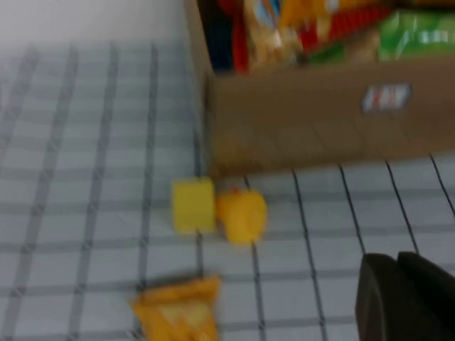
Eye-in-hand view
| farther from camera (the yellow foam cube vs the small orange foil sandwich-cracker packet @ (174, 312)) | The yellow foam cube |
